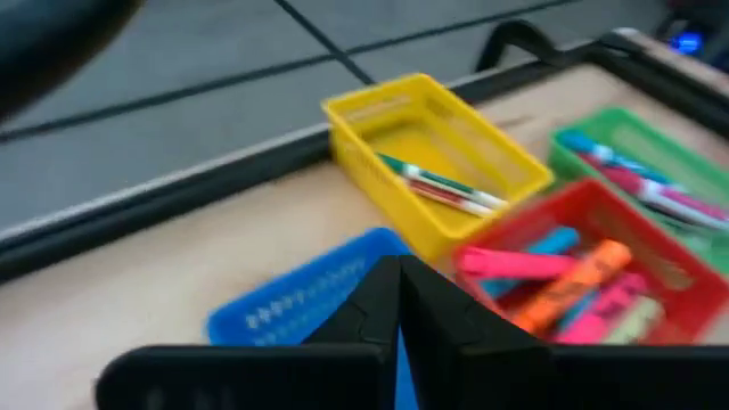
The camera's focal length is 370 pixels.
- In image space from the wrist cam, does the gripper go up or down toward the pink-capped marker seen at [590, 328]?
- Down.
- Right or left: which way to slide the gripper toward the orange-capped marker seen at [596, 269]?
- Right.
- From the tips of the fingers, how far forward along the approach axis is the orange-capped marker seen at [596, 269]?
- 124 mm.
- how much to nudge the hand left or right for the pink-capped marker seen at [590, 328]
- Right by 122 mm.
- Guess how far the pink-capped marker seen at [590, 328] is from the lens.
- 216 mm.
